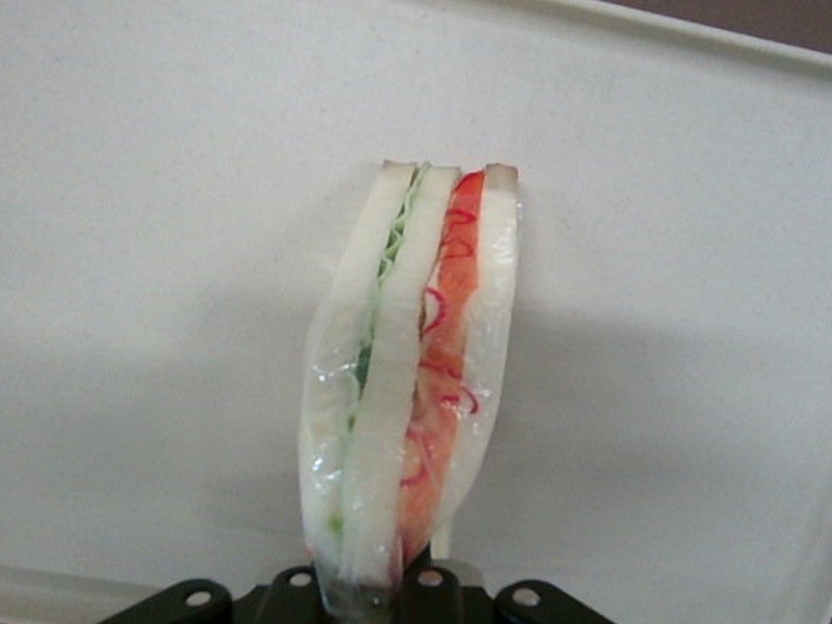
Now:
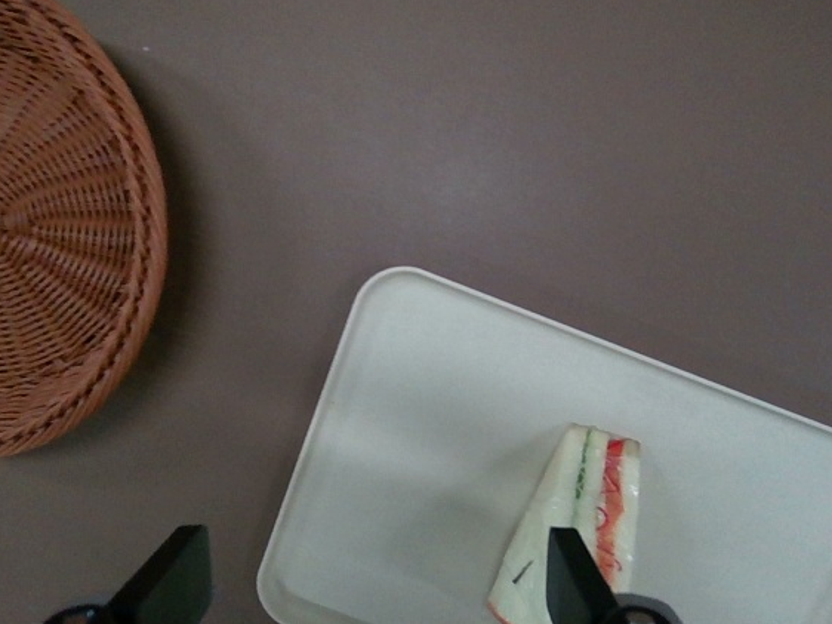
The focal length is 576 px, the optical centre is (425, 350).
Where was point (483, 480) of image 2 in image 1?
[253, 301]
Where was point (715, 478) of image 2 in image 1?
[667, 217]
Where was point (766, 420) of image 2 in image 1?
[746, 85]
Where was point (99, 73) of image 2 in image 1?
out of view
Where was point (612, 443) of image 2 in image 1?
[461, 181]
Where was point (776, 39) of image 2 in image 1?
out of view
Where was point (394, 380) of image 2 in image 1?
[34, 135]
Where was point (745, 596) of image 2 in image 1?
[743, 419]
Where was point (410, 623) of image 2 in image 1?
[199, 568]
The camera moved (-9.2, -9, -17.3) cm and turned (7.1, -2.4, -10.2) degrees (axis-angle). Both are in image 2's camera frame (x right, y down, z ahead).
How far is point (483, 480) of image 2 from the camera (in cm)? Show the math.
Same point in image 1: (253, 301)
Lens distortion: small
With the camera's turn undone = (253, 301) rotated by (-7.1, 2.4, 10.2) degrees = (285, 345)
Shift in x = 285 - 483 = -198 px
Pixels from centre = 285 - 425 = -140 px
Depth = (focal length * move right - pixels from centre * move ahead) / shift = (576 * (-9.2) - (-140) * (-17.3)) / (-198) = (-5299.2 - 2422) / (-198) = -7721.2 / (-198) = 39.0 cm
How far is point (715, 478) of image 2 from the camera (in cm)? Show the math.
Same point in image 1: (667, 217)
Lens distortion: small
With the camera's turn undone = (667, 217) rotated by (-7.1, 2.4, 10.2) degrees = (705, 335)
Shift in y = 335 - 478 = -143 px
Pixels from centre = 335 - 350 = -15 px
Depth = (focal length * move down - pixels from centre * move ahead) / shift = (576 * (-9) - (-15) * (-17.3)) / (-143) = (-5184 - 259.5) / (-143) = -5443.5 / (-143) = 38.1 cm
